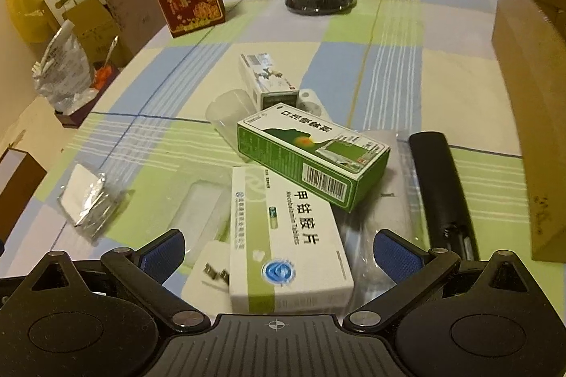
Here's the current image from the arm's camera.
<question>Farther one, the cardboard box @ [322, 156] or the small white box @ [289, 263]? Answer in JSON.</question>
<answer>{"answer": "cardboard box"}</answer>
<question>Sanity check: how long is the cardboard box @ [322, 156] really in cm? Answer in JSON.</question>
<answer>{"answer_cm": 11.6}</answer>
